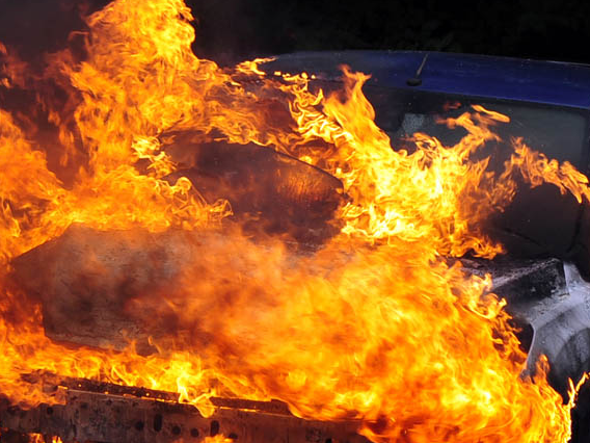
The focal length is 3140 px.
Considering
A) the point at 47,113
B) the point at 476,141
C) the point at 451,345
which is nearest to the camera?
the point at 451,345

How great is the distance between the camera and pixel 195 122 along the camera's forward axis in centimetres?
1315

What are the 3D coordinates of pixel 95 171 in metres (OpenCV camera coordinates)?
(-0.79, -0.20, 12.42)

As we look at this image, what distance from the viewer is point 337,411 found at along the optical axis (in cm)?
1047

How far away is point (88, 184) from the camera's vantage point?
40.1 ft

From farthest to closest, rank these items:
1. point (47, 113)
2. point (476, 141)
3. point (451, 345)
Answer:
point (47, 113) → point (476, 141) → point (451, 345)

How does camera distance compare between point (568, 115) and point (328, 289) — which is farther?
point (568, 115)

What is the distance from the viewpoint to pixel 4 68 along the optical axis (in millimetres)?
22350

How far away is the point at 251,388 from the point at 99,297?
63 cm

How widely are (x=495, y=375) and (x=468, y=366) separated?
0.10 metres

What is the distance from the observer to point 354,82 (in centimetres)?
1335

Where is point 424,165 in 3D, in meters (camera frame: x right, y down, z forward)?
(0.51, -0.22, 12.31)

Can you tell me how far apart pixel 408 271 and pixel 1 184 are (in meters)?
2.04

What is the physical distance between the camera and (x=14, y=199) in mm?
11993

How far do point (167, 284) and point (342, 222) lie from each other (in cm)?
132

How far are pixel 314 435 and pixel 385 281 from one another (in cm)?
58

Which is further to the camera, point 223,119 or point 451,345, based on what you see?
point 223,119

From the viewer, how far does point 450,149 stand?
41.3 feet

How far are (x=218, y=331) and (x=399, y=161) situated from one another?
1.88 m

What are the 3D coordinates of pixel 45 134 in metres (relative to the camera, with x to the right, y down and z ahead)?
(-1.27, -0.44, 15.94)

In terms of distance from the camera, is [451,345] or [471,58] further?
[471,58]

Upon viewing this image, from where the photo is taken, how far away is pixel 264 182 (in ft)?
40.8

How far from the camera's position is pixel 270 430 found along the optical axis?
10.7 metres
